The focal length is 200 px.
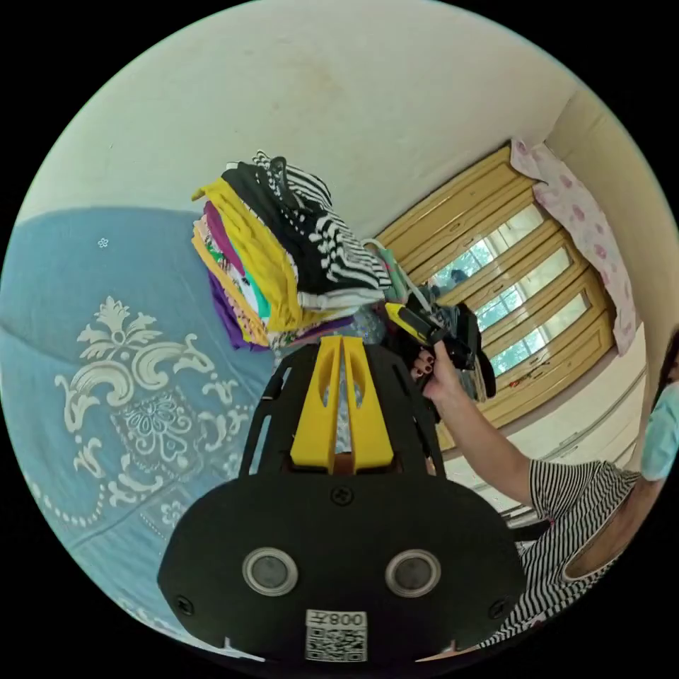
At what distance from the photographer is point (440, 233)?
1.348 metres

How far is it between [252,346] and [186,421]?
214mm

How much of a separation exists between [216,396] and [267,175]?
17.92 inches

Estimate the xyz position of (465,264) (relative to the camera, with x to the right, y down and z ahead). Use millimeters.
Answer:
(1025, -678, 1392)

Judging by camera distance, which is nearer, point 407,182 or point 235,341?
point 235,341

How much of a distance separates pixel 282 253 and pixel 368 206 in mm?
1190

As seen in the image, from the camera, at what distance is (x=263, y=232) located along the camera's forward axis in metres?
0.319

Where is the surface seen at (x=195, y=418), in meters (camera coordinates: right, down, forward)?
(-0.254, 0.125, 0.273)

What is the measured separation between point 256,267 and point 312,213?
0.134 metres

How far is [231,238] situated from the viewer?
324mm

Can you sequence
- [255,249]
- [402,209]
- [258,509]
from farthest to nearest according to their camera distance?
[402,209] > [255,249] > [258,509]

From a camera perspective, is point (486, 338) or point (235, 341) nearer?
point (235, 341)

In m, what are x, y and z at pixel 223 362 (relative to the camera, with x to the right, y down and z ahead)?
(-0.251, 0.036, 0.374)

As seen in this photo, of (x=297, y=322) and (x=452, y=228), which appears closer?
(x=297, y=322)

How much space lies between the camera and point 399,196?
1206 mm

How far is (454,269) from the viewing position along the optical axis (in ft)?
4.770

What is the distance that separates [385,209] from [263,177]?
1313mm

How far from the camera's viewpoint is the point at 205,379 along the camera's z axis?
324 millimetres

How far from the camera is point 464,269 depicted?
1410 mm

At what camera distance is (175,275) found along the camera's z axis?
1.170 ft

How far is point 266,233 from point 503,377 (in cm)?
206.6

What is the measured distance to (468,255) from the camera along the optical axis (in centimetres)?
135.6

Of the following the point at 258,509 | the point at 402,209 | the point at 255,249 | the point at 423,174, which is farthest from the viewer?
the point at 402,209
